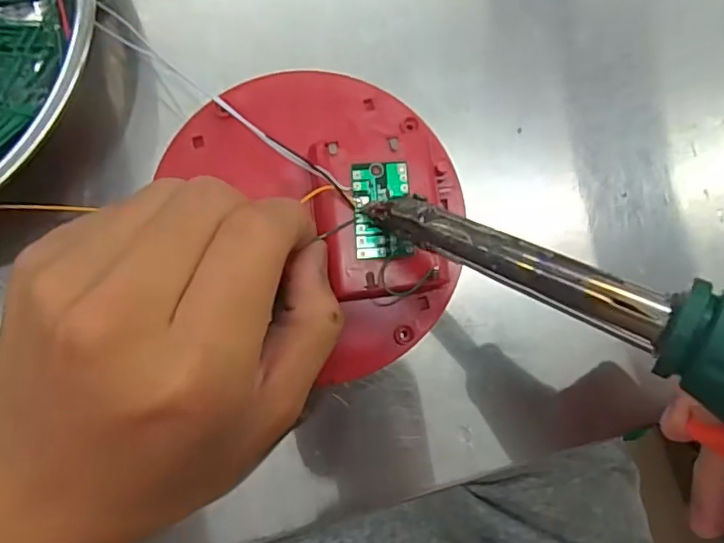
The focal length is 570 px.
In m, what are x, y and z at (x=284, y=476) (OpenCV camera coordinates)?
(-0.042, 0.112, 0.311)

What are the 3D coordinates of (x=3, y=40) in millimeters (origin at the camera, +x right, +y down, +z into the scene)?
(-138, -89, 220)

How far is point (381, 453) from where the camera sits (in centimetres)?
32.7

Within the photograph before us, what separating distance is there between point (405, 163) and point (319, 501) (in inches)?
7.72

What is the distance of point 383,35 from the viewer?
24.0 cm

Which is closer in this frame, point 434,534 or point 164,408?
point 164,408

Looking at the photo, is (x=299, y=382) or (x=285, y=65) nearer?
(x=299, y=382)

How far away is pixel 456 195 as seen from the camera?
23.0 cm

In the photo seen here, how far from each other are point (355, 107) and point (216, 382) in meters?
0.136

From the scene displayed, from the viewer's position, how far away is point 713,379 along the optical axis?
0.432ft

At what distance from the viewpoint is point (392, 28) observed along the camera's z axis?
0.241m

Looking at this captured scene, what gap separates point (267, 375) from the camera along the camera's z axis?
0.578ft

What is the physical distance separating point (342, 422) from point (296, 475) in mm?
38

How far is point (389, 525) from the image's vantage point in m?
0.313

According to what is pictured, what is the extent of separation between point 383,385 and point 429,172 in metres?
0.159

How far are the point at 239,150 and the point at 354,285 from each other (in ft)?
0.241

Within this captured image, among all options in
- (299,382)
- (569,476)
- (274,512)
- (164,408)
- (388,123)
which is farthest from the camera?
(569,476)

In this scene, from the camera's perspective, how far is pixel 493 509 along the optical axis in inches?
13.20

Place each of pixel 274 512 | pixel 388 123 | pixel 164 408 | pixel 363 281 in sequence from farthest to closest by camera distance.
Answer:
pixel 274 512, pixel 388 123, pixel 363 281, pixel 164 408

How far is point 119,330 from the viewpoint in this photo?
13.5 centimetres

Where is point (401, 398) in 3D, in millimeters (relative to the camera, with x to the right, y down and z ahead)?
(23, 76, 337)

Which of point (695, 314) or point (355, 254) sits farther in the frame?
point (355, 254)

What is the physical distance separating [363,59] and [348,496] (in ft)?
0.746
